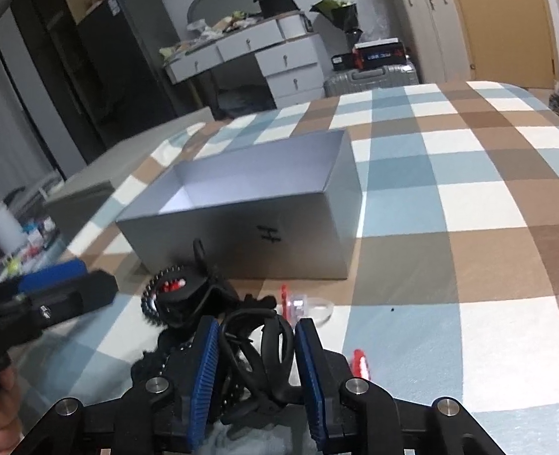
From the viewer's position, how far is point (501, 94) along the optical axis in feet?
1.218

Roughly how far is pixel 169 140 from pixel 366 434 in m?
0.639

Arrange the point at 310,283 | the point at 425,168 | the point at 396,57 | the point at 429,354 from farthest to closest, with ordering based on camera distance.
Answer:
the point at 396,57
the point at 425,168
the point at 310,283
the point at 429,354

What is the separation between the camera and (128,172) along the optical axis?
513 millimetres

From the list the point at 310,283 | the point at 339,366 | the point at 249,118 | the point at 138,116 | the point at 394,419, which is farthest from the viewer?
the point at 138,116

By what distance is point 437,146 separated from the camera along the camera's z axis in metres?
0.293

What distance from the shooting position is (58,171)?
2.617 metres

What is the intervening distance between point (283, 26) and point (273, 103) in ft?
1.857

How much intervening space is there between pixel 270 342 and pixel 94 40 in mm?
2463

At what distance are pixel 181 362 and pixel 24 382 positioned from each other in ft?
0.852

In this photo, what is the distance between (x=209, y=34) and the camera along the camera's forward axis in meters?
1.598

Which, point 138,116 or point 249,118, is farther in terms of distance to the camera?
point 138,116

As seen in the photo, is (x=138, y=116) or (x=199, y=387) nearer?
(x=199, y=387)

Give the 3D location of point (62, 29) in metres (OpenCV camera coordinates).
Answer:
(-1.751, -1.705, 1.683)

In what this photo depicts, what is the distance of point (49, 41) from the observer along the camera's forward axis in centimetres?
174.2

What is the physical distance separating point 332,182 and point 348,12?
185.4 centimetres

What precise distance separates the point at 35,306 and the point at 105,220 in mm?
387

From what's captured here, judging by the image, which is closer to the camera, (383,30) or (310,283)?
(310,283)

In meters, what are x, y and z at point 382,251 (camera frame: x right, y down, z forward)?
(0.070, 0.015, 0.200)

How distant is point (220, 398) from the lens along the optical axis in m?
0.115

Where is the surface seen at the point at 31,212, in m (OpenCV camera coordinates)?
(-1.348, -0.107, 1.277)

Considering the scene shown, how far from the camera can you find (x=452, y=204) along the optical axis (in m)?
0.213

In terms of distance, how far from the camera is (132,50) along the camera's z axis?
165.4cm
